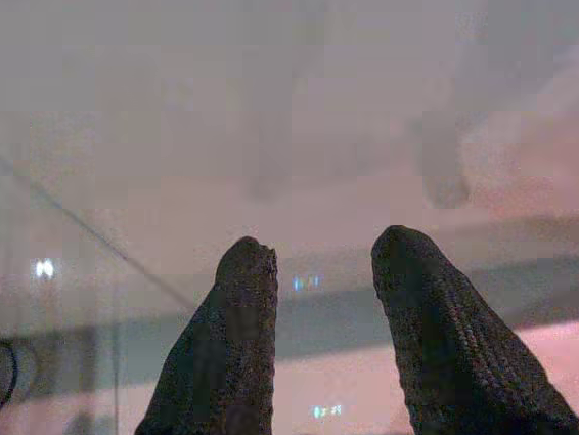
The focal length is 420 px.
Q1. Going by depth from the camera, is pixel <313, 178> the nearer one relative to pixel <235, 405>?
A1. no

Q2. need distance pixel <313, 178> to pixel <446, 120>
A2. approximately 6.4 centimeters

Q3. What distance separates pixel <446, 120> from the camera?
A3. approximately 16.1 centimeters

Q4. Which is at less depth: pixel <311, 371> or pixel <463, 163>?
A4. pixel <463, 163>

Q5. Depth-wise, how much farther is pixel <570, 377> than pixel <298, 89>?
A5. approximately 49.5 centimeters

